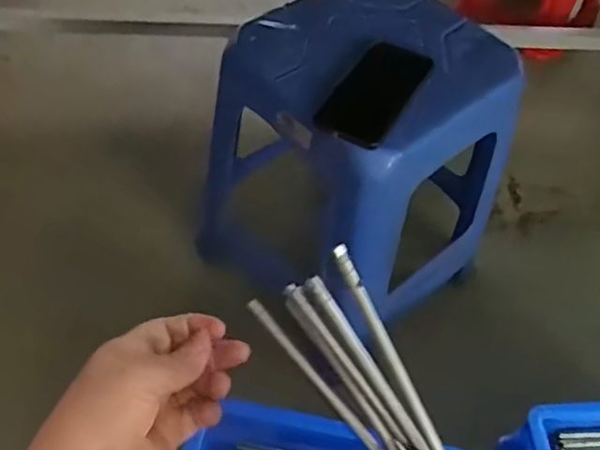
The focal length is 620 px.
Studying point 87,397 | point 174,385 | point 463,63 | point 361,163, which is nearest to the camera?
point 87,397

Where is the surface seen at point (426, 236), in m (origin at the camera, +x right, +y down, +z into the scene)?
(0.226, 0.021, 1.116)

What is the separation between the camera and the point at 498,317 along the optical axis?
1563mm

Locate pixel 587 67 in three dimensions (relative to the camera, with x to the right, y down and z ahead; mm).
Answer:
(647, -354, 1401)

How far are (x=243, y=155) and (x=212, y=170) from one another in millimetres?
85

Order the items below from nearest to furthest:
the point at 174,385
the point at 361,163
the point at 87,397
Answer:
the point at 87,397, the point at 174,385, the point at 361,163

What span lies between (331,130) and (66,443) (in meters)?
0.41

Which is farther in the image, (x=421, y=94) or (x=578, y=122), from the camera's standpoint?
(x=578, y=122)

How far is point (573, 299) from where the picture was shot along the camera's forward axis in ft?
4.77

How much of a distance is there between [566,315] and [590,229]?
0.684ft

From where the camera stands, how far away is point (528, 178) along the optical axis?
4.979ft

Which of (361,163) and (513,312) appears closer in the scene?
(361,163)

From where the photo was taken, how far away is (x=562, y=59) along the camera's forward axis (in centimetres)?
143.2

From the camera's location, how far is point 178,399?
1.300 feet

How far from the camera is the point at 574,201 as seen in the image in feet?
4.83

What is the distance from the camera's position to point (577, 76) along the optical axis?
1.42m

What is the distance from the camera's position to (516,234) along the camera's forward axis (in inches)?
45.70

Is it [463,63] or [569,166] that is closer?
[463,63]

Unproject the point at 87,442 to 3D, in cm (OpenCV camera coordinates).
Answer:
(-10.8, 11.0, 31.5)

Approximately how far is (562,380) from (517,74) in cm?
96.9

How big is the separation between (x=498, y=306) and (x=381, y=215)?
97.3cm

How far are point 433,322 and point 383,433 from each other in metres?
1.32

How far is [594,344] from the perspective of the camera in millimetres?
1407
